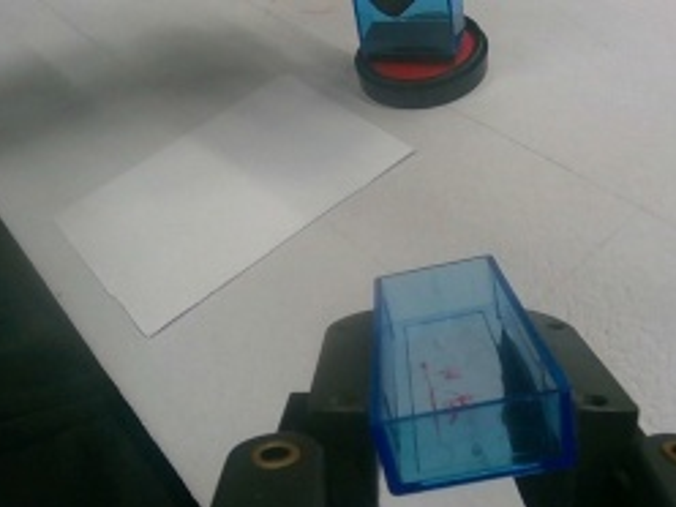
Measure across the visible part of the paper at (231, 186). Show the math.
True size ~ 14.7 cm
Endpoints: (98, 280), (343, 107)
Apparent size = sqrt((343 - 98)**2 + (280 - 107)**2) = 300 px
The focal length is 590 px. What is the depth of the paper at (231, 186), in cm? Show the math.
Depth = focal length * true size / apparent size = 590 * 14.7 / 300 = 28.9 cm
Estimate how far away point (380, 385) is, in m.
0.09
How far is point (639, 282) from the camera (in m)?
0.22
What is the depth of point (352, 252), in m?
0.25
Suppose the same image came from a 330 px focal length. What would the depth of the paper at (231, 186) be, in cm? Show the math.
Depth = focal length * true size / apparent size = 330 * 14.7 / 300 = 16.2 cm
